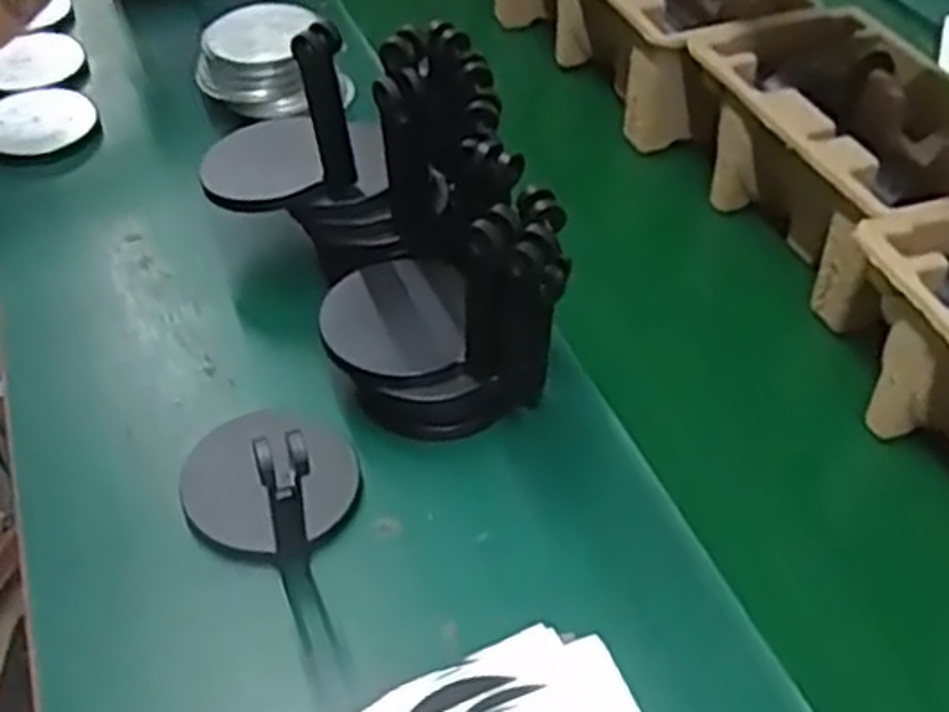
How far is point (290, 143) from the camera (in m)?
0.601
